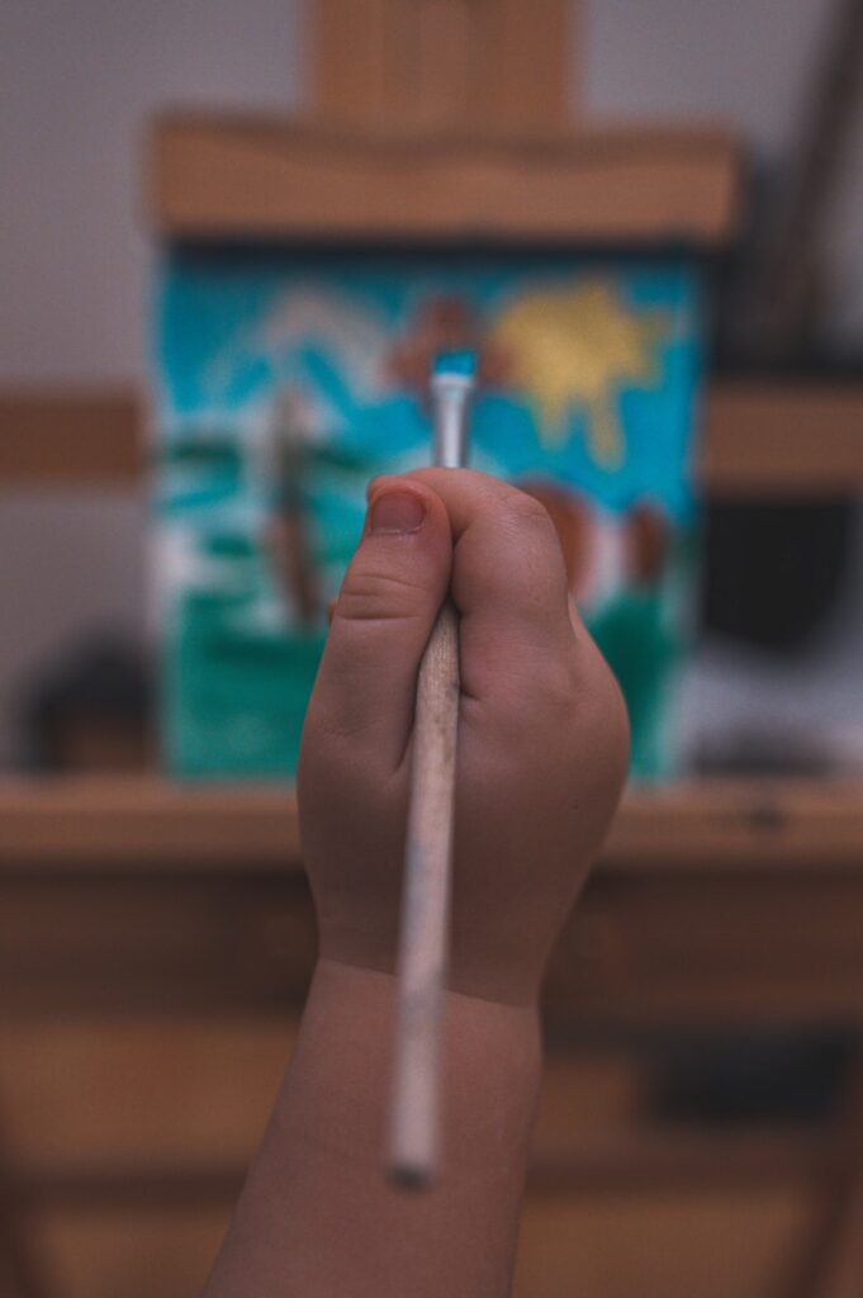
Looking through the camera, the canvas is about 98.4 cm away.
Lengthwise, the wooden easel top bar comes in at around 31.6 cm.
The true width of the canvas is 31.4 cm.
